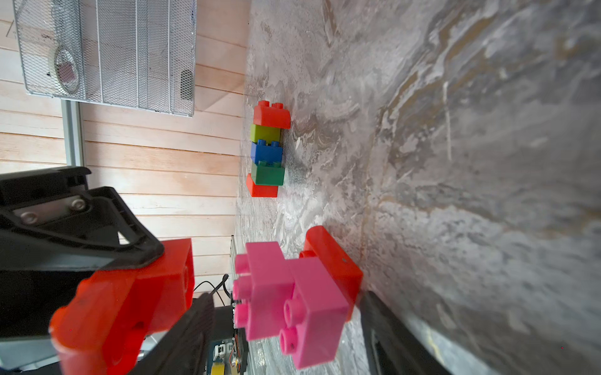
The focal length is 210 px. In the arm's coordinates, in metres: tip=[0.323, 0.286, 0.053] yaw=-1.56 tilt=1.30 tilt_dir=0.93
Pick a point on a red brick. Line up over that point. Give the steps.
Red brick: pixel (332, 260)
Where the gripper would land: (290, 304)
Error right in the image: about -0.011 m (as if seen from straight overhead; perspective puts the point's pixel right of the landing spot)
Error up in the image: about 0.015 m
Image right, in the arm's axes = (cos(yaw), sin(yaw)) = (cos(-1.56), sin(-1.56)) = (0.011, -1.000)
Image up, in the arm's axes = (-sin(yaw), cos(yaw)) = (1.000, 0.011)
Move = error right * image right + error up * image up = -0.011 * (0.011, -1.000) + 0.015 * (1.000, 0.011) = (0.015, 0.011) m
Goal = tip + move = (0.323, 0.286) + (0.015, 0.011) = (0.338, 0.297) m
Distance to move = sqrt(0.015^2 + 0.011^2) = 0.019 m
Lined up before the move (within 0.02 m)? 0.019 < 0.02, so yes
